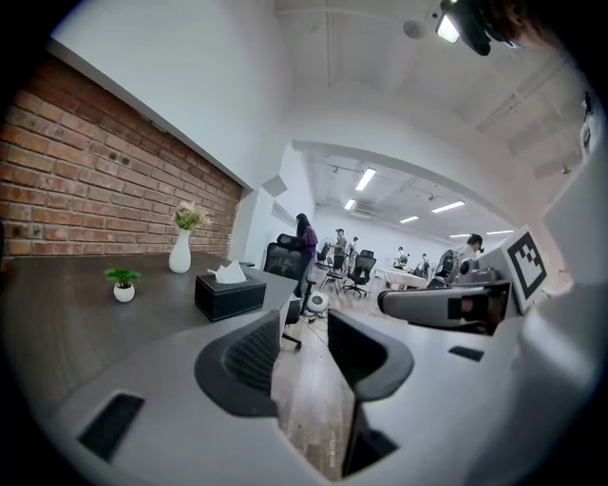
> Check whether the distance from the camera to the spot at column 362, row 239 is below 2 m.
No.
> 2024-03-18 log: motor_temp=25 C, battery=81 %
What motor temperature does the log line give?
The log gives a motor temperature of 25 C.
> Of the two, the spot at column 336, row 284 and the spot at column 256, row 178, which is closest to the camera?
The spot at column 256, row 178.
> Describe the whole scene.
This is a wide, fisheye view of a bright office with white walls and ceiling lights. A dark table with some decorations stands in front on the left, and a gripper's jaws are at the bottom. Several people and black office chairs are in the background.
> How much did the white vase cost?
Can't tell from the photo.
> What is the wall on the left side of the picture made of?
Brick.
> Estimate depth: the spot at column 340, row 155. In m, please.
1.5 m.
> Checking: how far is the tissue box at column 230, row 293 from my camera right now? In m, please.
0.4 m.
